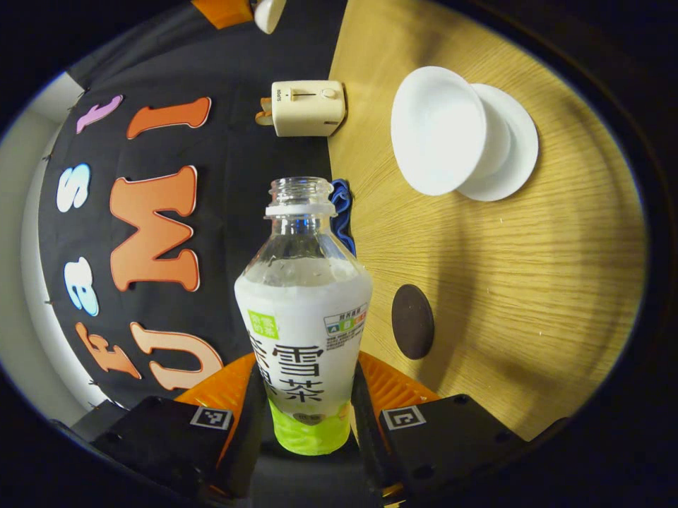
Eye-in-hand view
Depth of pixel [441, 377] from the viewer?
around 16.9 cm
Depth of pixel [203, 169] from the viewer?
around 46.8 cm
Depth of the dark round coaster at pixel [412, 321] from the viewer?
around 24.0 cm
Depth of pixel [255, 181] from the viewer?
around 51.2 cm
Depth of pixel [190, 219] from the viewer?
around 45.8 cm
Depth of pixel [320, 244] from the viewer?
around 8.9 cm
